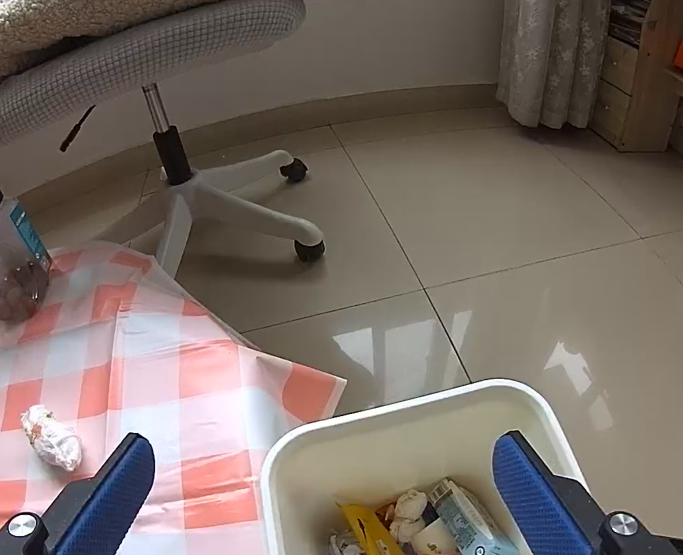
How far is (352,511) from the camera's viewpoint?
38.3 cm

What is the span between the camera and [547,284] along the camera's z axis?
0.736 m

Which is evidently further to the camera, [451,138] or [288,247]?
[451,138]

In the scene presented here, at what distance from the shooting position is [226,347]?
1.176 feet

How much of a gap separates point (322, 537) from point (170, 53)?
566 millimetres

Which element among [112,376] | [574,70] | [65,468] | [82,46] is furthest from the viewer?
[574,70]

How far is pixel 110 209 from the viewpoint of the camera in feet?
3.541

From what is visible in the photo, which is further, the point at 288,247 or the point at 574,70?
the point at 574,70

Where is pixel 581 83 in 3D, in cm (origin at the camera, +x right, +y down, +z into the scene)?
(73.3, -61.3, 103.0)

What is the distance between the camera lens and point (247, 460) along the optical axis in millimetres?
279

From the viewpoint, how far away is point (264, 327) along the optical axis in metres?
0.714

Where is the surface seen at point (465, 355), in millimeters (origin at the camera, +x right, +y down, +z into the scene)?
(201, 122, 644)

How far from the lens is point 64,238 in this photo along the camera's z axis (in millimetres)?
1015

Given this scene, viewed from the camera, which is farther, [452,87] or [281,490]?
[452,87]

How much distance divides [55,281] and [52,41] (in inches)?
12.32

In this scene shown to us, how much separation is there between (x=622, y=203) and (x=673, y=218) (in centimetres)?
17.5

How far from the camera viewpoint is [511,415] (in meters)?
0.306

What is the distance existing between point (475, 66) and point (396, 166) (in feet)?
1.827

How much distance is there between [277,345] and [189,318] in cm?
30.0

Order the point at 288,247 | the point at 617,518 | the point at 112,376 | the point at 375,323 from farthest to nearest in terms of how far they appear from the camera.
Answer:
the point at 288,247, the point at 375,323, the point at 112,376, the point at 617,518

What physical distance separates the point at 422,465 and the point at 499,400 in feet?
0.372

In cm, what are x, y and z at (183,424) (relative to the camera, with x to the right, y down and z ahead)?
(-12.7, 11.6, 30.3)

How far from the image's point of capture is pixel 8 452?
28.3cm
